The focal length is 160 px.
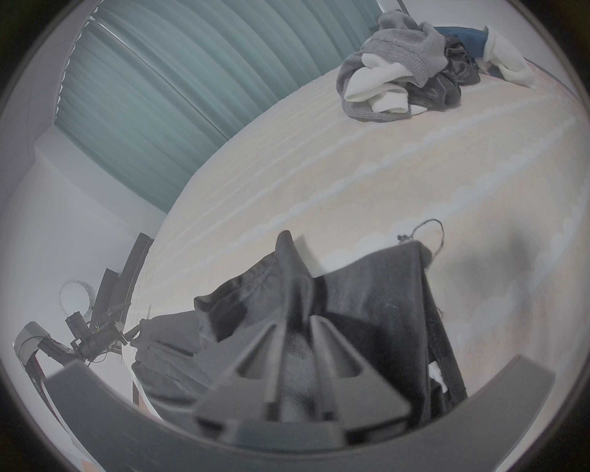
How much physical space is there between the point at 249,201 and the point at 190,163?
5.693 feet

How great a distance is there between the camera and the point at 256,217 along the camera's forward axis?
0.217m

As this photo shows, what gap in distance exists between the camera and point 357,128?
0.194 metres

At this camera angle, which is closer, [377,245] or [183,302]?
[377,245]

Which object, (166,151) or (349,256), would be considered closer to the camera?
(349,256)

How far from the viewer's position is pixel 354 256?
114mm

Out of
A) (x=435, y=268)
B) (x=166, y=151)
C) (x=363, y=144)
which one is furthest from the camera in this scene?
(x=166, y=151)

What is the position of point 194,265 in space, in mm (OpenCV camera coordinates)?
(-187, 55, 266)

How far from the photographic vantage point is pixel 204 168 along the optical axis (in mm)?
925

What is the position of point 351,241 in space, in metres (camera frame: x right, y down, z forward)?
(0.045, 0.004, 0.122)

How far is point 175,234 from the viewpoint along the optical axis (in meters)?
0.478

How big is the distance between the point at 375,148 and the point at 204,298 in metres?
0.250

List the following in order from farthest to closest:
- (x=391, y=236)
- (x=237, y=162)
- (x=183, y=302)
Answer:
(x=237, y=162) > (x=183, y=302) > (x=391, y=236)

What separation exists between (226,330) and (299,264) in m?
0.107

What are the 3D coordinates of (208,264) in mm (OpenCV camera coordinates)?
(-137, 45, 233)

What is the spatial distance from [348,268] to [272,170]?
0.219 meters

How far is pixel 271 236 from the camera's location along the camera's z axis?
0.179 metres

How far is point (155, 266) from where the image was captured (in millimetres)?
491

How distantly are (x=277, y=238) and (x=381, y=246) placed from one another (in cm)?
10.5

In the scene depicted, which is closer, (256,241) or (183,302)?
(256,241)

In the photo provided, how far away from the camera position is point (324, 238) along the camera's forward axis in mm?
138

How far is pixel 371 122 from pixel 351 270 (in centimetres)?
21.2

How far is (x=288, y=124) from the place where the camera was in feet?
1.204
